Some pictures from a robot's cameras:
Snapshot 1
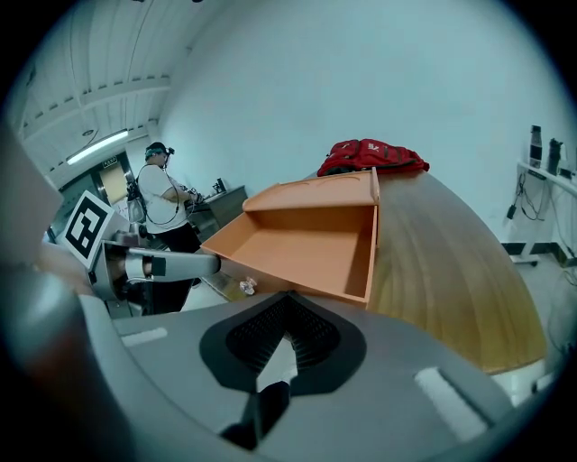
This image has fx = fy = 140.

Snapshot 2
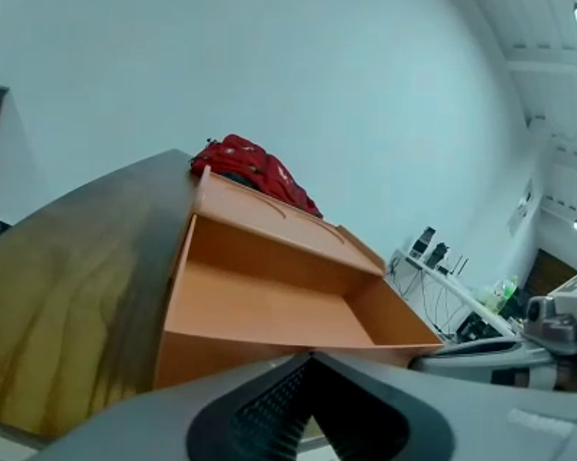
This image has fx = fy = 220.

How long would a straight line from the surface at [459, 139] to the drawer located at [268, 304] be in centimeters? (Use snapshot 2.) 179.4 cm
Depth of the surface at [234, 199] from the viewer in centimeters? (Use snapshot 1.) 138.1 cm
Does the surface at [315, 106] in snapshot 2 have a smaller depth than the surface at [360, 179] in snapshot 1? No
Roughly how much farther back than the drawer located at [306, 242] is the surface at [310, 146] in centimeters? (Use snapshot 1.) 68.1 cm
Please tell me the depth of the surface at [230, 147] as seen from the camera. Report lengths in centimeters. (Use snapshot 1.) 123.8 cm
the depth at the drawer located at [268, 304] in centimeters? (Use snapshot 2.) 20.3 cm
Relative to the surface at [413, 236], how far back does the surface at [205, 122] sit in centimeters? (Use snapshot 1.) 104.0 cm
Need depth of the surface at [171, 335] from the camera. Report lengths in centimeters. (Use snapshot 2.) 8.7 cm
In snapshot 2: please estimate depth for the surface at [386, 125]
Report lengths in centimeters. 107.3 cm
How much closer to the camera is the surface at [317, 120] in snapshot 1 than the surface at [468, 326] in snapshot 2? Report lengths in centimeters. 138.3 cm
